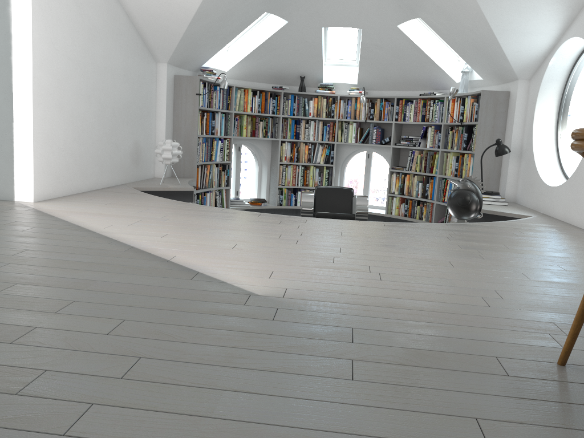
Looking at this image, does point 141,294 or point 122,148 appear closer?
point 141,294

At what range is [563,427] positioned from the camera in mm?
1235

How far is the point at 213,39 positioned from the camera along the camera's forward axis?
6514mm

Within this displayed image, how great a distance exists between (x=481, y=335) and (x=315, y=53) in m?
6.63

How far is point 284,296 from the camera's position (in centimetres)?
210

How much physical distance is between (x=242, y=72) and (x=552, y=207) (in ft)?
15.9

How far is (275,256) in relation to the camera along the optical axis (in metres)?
2.77

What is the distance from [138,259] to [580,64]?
18.2 meters

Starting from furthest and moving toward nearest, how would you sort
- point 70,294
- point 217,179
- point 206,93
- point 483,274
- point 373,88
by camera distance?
point 373,88 → point 217,179 → point 206,93 → point 483,274 → point 70,294

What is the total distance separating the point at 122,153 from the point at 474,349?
15.8 feet

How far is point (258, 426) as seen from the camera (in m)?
1.16

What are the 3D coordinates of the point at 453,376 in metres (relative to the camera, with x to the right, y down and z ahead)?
(0.47, 0.50, 1.47)

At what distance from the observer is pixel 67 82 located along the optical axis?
4.46m

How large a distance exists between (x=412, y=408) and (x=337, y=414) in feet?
0.65

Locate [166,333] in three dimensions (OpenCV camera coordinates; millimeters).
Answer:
(-412, 424, 1657)

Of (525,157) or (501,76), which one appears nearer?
(525,157)

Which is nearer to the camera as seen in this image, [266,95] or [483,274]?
[483,274]

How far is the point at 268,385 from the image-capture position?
1.35 metres

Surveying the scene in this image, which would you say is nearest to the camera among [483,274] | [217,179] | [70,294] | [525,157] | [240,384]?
[240,384]

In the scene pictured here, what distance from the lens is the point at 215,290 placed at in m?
2.13

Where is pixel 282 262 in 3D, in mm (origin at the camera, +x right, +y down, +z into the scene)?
(-52, 309, 2654)

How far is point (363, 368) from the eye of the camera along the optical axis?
4.89ft

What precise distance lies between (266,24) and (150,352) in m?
6.50
